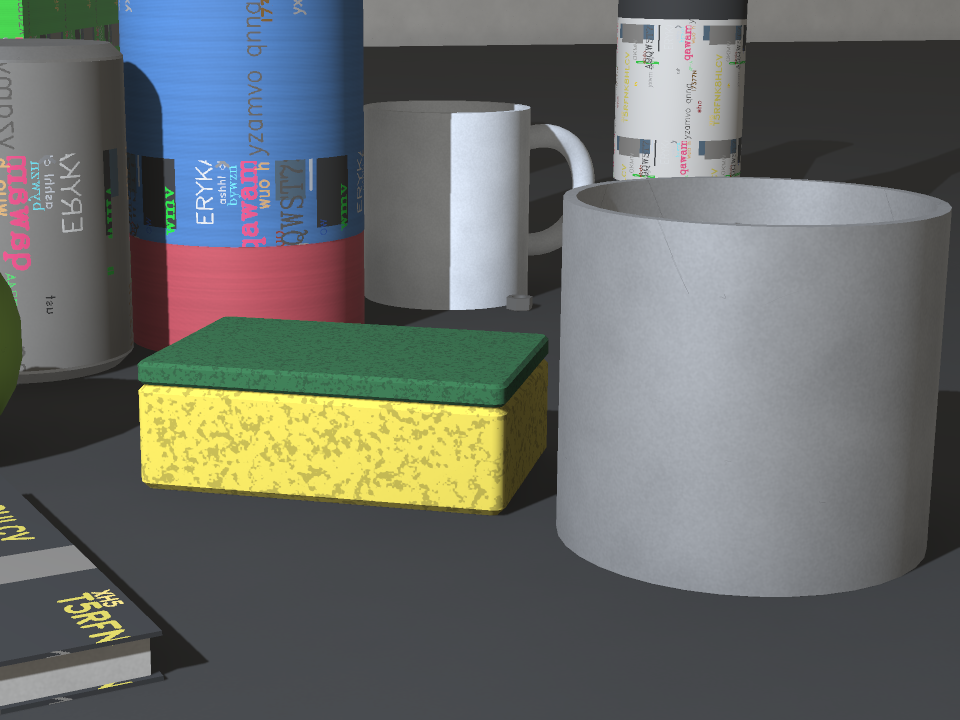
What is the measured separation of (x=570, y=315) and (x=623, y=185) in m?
0.052

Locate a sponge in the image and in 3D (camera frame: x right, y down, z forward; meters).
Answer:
[346, 413], at (-0.034, 0.014, 0.426)

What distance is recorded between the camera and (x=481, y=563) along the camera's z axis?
1.282 ft

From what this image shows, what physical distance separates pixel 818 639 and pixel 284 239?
11.65 inches

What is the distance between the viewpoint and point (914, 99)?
6.268 ft

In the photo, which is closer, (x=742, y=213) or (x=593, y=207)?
(x=593, y=207)

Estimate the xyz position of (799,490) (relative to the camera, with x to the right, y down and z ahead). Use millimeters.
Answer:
(70, 29, 366)

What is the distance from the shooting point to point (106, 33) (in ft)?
2.543

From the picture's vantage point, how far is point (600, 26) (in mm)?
3357

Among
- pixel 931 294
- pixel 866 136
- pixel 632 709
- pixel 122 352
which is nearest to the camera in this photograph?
pixel 632 709

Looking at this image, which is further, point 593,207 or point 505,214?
point 505,214

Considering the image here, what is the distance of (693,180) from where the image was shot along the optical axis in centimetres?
43.7

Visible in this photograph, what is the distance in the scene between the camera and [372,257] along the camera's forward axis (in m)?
0.697

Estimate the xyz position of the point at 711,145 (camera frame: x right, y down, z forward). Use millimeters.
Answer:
(106, -98, 769)

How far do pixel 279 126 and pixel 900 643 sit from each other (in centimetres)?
31.4

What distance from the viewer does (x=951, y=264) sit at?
0.808 metres

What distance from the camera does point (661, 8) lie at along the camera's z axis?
0.755 m

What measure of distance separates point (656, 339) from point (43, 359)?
260 mm
